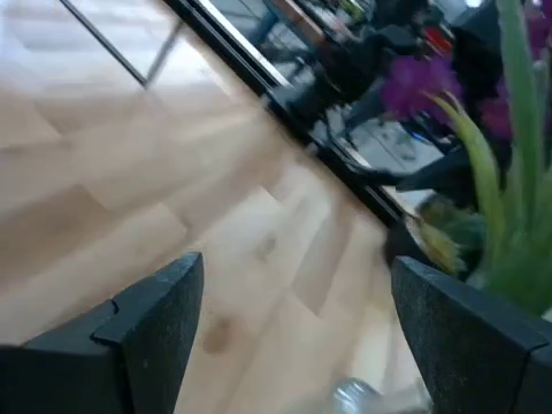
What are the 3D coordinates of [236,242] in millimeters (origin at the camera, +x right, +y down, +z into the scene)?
(-38, 33, 355)

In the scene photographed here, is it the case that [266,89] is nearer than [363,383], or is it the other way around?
[363,383]

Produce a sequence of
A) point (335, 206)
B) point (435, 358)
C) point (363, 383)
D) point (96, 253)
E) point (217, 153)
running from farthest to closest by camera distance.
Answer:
point (335, 206) > point (217, 153) > point (363, 383) > point (96, 253) > point (435, 358)

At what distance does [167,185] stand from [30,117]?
118 mm

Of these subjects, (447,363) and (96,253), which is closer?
(447,363)

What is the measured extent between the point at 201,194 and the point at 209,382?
17.9 centimetres

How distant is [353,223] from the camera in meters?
0.572

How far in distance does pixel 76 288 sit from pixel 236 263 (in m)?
0.141

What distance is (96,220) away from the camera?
10.44 inches

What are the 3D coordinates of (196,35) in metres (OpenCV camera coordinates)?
(-0.136, -0.291, 0.628)

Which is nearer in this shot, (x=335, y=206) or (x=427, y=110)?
(x=427, y=110)

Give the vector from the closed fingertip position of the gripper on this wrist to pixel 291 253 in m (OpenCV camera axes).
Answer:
(0.008, 0.031, 0.297)

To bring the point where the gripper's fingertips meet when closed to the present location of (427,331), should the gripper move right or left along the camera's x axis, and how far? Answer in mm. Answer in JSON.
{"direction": "right", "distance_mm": 28}

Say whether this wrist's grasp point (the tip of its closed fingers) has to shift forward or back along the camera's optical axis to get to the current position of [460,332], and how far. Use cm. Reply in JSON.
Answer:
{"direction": "back", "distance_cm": 3.4}

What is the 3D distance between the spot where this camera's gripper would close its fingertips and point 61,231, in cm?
19.9

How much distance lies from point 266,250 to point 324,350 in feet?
0.361

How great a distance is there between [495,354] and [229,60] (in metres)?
0.644

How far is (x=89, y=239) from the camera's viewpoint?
25.1cm

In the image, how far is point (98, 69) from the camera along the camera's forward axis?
0.381m

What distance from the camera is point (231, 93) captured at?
1.872ft

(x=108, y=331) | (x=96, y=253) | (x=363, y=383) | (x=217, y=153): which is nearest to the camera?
(x=108, y=331)

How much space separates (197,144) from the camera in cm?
41.7

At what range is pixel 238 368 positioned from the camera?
0.874ft

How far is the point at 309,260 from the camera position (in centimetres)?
42.4

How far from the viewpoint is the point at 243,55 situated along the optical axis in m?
0.651

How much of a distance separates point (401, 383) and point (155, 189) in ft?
1.048

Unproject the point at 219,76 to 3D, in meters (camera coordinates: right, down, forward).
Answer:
(-0.089, -0.204, 0.582)
